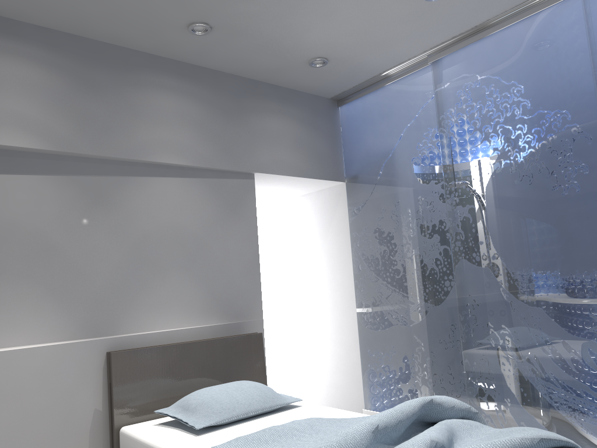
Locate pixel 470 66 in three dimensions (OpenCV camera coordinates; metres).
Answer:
(1.18, -1.08, 3.54)

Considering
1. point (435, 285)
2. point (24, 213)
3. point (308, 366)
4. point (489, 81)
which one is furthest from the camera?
point (308, 366)

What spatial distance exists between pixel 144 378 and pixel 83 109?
5.43ft

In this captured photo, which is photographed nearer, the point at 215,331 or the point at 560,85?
the point at 560,85

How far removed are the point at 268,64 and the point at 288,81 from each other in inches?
14.9

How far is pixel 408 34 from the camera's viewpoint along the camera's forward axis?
349 centimetres

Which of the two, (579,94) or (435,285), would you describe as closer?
(579,94)

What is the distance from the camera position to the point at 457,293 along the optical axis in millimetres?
3585

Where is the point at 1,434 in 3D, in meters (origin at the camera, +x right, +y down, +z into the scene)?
(-1.46, 1.04, 2.55)

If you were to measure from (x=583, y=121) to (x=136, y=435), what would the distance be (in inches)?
118

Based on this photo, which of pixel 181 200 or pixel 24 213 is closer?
pixel 24 213

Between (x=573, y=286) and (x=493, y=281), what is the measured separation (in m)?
0.51

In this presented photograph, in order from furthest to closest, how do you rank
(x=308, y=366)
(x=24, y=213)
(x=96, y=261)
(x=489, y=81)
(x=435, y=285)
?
(x=308, y=366)
(x=435, y=285)
(x=489, y=81)
(x=96, y=261)
(x=24, y=213)

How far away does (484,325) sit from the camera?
3418 millimetres

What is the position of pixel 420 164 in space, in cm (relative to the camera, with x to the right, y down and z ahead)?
(92, -45, 389)

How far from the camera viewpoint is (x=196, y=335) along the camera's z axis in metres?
3.40

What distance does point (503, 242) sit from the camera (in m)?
3.32

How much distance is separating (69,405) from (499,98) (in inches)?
125

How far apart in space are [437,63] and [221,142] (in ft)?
5.48

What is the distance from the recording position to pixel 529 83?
3209 mm

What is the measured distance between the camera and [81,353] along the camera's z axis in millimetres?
2872

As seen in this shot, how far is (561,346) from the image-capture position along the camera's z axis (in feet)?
9.93

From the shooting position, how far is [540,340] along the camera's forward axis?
3.12m
